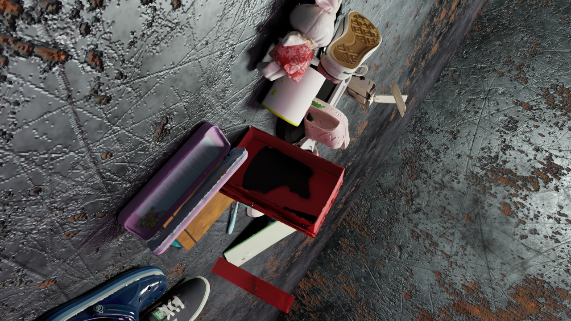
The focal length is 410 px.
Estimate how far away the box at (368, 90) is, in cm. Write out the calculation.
Opposite edges: (344, 91), (405, 108)
Real span across the line of sight ≈ 16.5 cm
Span in the image = sqrt((405 - 344)^2 + (108 - 91)^2) = 63 px
Distance from the camera = focal length * real span / span in the image = 410 * 16.5 / 63 = 107.4 cm
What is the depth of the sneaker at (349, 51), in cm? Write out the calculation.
Opposite edges: (368, 19), (333, 82)
Real span across the line of sight ≈ 13.7 cm
Span in the image = sqrt((368 - 333)^2 + (82 - 19)^2) = 72 px
Distance from the camera = focal length * real span / span in the image = 410 * 13.7 / 72 = 78.0 cm
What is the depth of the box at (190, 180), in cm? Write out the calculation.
Opposite edges: (224, 134), (134, 235)
Real span across the line of sight ≈ 21.5 cm
Span in the image = sqrt((224 - 134)^2 + (235 - 134)^2) = 135 px
Distance from the camera = focal length * real span / span in the image = 410 * 21.5 / 135 = 65.3 cm
